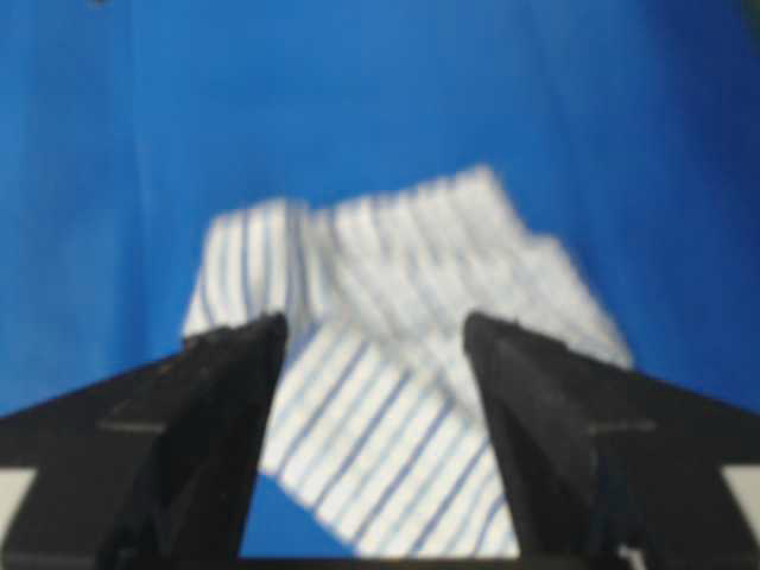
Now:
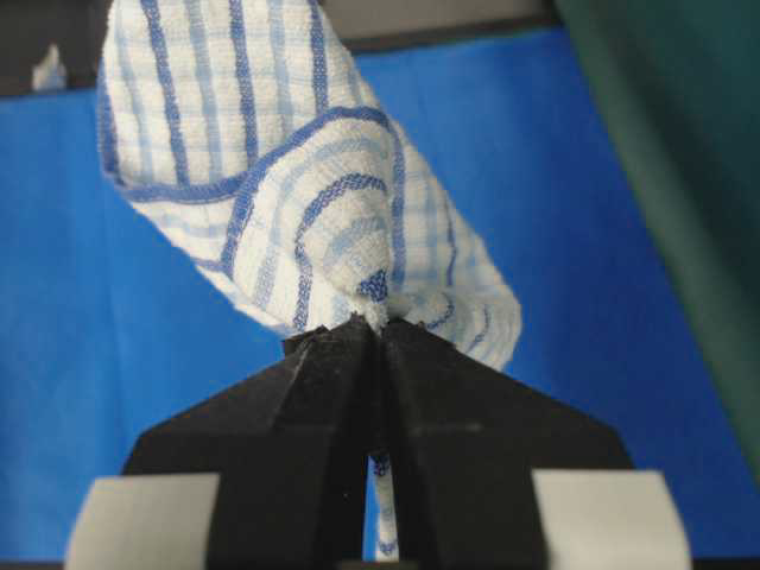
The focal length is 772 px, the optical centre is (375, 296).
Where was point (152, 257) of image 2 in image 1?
[190, 108]
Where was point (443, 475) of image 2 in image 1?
on the gripper
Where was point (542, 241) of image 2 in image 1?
[660, 112]
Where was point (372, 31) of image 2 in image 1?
out of view
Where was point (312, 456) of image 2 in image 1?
on the gripper
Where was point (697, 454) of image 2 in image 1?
out of view
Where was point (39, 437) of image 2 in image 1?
[50, 308]
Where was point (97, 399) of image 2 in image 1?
[119, 269]
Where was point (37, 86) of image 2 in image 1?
out of view
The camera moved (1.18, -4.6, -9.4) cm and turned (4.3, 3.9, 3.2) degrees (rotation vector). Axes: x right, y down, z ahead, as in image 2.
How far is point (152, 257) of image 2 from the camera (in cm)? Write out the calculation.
Same point in image 1: (190, 108)
Lens distortion: small
With the camera's turn undone = (190, 108) rotated by (-4.3, -3.9, -3.2) degrees = (128, 177)
Shift in y = 177 − 257 = -80 px
Pixels from centre = 177 − 296 = -119 px
Depth = (focal length × move down − pixels from centre × move ahead) / shift = (772 × (-4.6) − (-119) × (-9.4)) / (-80) = (-3551.2 − 1118.6) / (-80) = -4669.8 / (-80) = 58.4 cm
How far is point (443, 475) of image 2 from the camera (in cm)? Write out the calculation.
Same point in image 1: it moves with the camera, so can't triangulate
Depth by eye ≈ 7.9 cm
